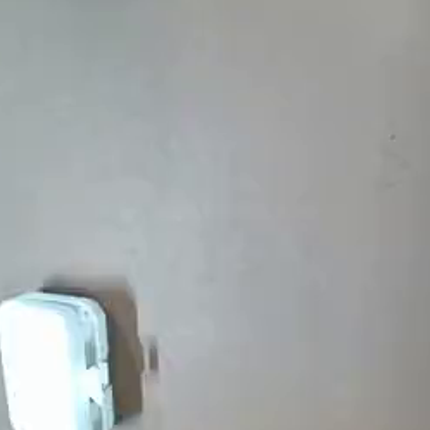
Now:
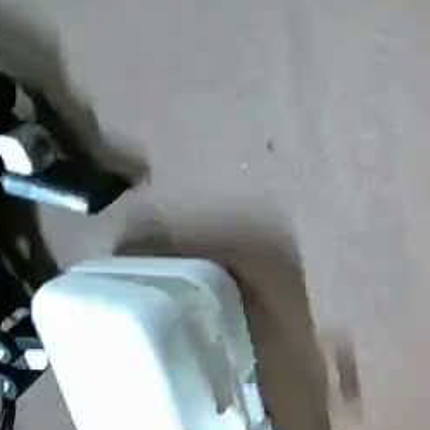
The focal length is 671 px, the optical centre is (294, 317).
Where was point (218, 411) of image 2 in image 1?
[87, 368]
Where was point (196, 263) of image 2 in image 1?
[81, 298]
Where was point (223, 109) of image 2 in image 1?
[109, 230]
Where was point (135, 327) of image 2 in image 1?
[56, 321]
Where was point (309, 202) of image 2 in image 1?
[143, 275]
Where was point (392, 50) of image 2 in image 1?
[182, 220]
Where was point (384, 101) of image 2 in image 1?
[178, 238]
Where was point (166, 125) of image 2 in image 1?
[79, 233]
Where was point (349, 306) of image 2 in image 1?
[157, 323]
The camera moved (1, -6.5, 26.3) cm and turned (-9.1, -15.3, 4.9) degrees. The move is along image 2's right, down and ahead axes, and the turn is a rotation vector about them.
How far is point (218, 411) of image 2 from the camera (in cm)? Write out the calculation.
Match in image 1: (87, 368)
Lens distortion: small
Without the rotation = (87, 368) rotated by (9.1, 15.3, -4.9) degrees = (273, 270)
Parallax in y = 270 - 411 = -141 px
Pixels from centre = 270 - 317 = -47 px
Depth = (focal length × move down - pixels from centre × move ahead) / parallax = (671 × (-6.5) - (-47) × 26.3) / (-141) = (-4361.5 - (-1236.1)) / (-141) = -3125.4 / (-141) = 22.2 cm
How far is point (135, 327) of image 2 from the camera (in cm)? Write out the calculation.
Match in image 1: (56, 321)
Lens distortion: small
Without the rotation = (56, 321) rotated by (9.1, 15.3, -4.9) degrees = (240, 228)
Parallax in x = 240 - 135 = 105 px
Pixels from centre = 240 - 294 = -54 px
Depth = (focal length × move right - pixels from centre × move ahead) / parallax = (671 × 1 - (-54) × 26.3) / 105 = (671 - (-1420.2)) / 105 = 2091.2 / 105 = 19.9 cm
